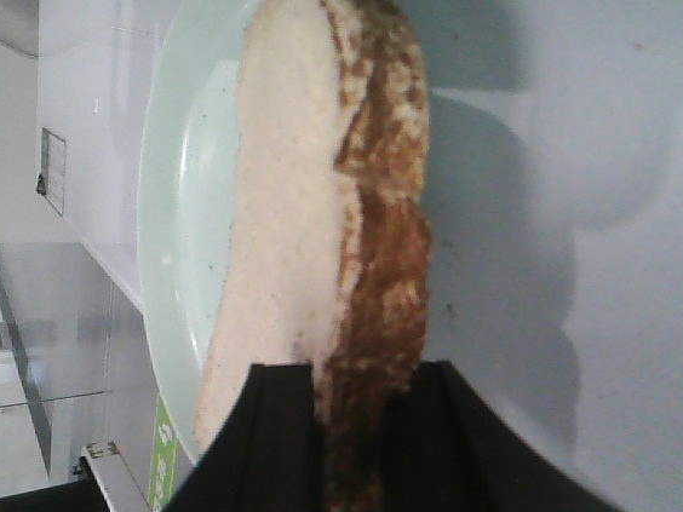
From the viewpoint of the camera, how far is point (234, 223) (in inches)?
7.07

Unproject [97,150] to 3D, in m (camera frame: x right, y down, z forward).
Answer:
(-0.181, -0.078, 0.444)

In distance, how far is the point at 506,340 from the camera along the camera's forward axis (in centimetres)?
13.7

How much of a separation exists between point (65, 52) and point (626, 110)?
531 millimetres

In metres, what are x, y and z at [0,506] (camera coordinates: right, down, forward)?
(-0.243, 0.179, 0.431)

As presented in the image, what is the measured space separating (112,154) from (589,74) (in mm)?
360

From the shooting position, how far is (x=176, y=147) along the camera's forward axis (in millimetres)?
274

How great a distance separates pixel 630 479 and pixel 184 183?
220 mm

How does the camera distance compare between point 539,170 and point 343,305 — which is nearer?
point 343,305

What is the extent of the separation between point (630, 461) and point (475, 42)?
0.096m

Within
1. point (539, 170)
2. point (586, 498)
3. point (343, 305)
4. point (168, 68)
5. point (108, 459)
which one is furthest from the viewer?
point (108, 459)

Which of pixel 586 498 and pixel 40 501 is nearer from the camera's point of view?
pixel 586 498

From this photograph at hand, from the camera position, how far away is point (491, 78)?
138mm

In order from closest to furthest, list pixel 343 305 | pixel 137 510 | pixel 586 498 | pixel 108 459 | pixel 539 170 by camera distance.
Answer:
pixel 586 498
pixel 343 305
pixel 539 170
pixel 137 510
pixel 108 459

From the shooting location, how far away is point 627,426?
117 millimetres

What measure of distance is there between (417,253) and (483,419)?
29mm

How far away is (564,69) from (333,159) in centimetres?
5.5

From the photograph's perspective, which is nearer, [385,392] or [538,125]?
[385,392]

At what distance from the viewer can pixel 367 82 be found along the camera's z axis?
103 mm

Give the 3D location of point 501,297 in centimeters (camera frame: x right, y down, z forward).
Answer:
(3.7, 0.9, 13.8)

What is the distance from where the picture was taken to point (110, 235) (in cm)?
41.8

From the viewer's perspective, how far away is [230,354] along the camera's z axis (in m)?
0.179

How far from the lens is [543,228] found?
0.424ft
